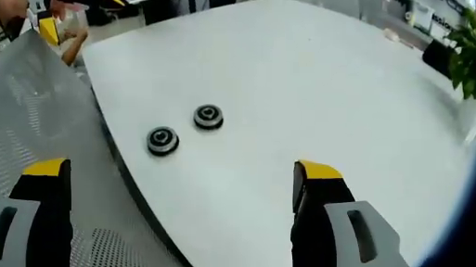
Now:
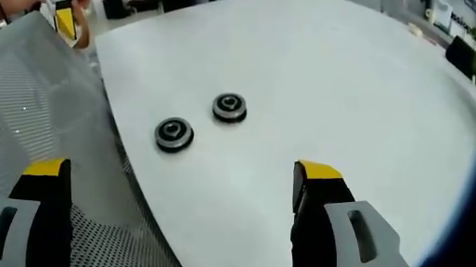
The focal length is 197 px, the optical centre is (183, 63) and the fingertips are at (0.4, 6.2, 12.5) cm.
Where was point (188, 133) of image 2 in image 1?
[174, 139]
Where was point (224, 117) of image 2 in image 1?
[203, 125]
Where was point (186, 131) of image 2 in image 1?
[173, 138]
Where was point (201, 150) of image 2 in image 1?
[187, 155]
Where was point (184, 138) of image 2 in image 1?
[171, 144]
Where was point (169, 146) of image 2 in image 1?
[159, 151]
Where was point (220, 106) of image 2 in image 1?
[200, 115]
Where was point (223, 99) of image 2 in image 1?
[202, 110]
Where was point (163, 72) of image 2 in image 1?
[149, 84]
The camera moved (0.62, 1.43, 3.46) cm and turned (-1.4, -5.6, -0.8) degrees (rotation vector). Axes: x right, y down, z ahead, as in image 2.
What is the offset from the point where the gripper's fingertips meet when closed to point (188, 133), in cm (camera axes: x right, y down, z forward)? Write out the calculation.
In image 1: (174, 139)
Lens distortion: small
Without the rotation = (174, 139) rotated by (1.4, 5.6, 0.8) degrees = (192, 134)
Shift in x = 192 - 188 = 4 px, too small to triangulate
Depth by eye ≈ 20.1 cm
Right of the camera ≈ 0.6 cm
Down from the camera ≈ 7.4 cm
Offset = (right, down, depth) - fingertips = (0.6, 7.4, 20.1) - (0.4, 6.2, 12.5) = (0.2, 1.2, 7.6) cm
Between the fingers? no
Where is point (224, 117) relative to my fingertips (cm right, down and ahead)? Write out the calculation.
In image 1: (203, 125)
Lens distortion: small
Without the rotation = (203, 125) rotated by (1.4, 5.6, 0.8) degrees = (222, 121)
Shift in y = 121 - 117 = 4 px, too small to triangulate
Depth by eye ≈ 21.9 cm
Right of the camera ≈ 4.7 cm
Down from the camera ≈ 6.2 cm
Offset = (right, down, depth) - fingertips = (4.7, 6.2, 21.9) - (0.4, 6.2, 12.5) = (4.3, 0.0, 9.4) cm
Between the fingers? no
